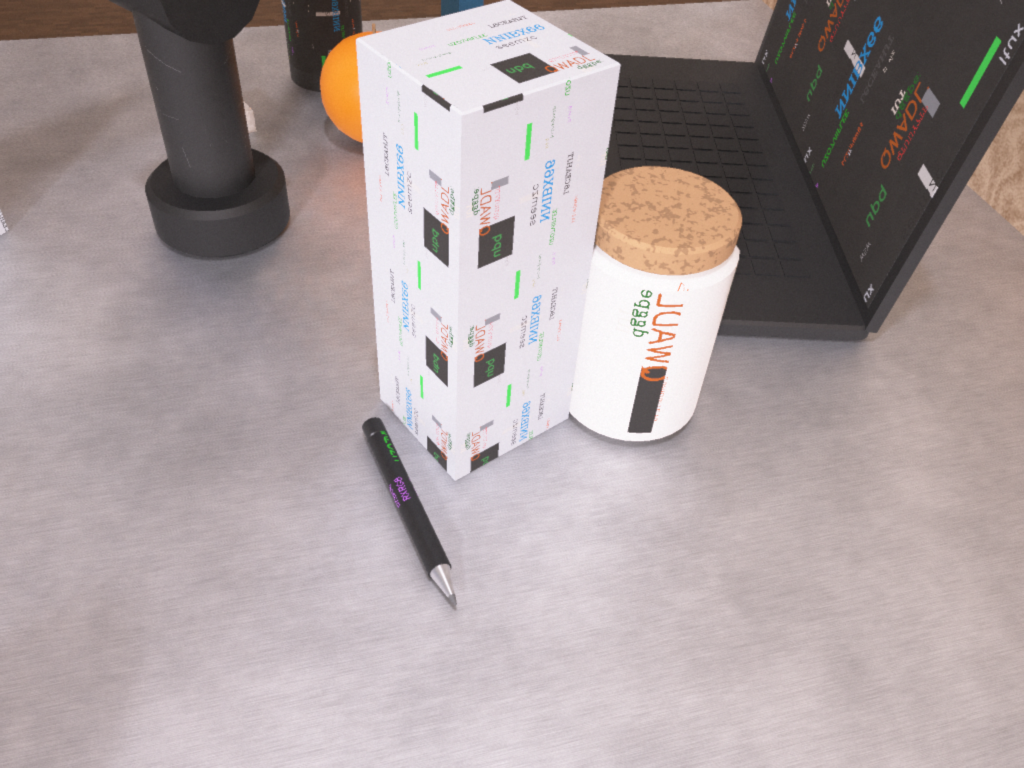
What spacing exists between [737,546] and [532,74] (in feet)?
0.79

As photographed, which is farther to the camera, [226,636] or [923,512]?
[923,512]

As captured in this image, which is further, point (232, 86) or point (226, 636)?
point (232, 86)

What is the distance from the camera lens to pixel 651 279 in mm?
398

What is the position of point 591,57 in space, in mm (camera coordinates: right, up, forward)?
(31, 126, 344)

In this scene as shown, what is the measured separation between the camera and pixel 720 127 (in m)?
0.70

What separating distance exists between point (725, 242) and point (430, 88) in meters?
0.15

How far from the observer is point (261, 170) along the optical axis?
578 mm

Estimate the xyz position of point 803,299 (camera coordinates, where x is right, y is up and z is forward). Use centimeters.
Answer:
(18.0, 5.2, 55.2)

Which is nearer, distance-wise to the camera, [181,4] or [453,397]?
[453,397]

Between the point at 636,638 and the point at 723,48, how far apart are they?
62.7cm

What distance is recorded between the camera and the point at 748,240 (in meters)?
0.59

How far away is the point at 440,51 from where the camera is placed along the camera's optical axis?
1.117 ft

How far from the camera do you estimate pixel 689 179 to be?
427 mm

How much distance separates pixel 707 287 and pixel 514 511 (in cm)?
14.2

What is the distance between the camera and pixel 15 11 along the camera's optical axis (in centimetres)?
249.5

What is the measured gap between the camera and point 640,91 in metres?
0.73
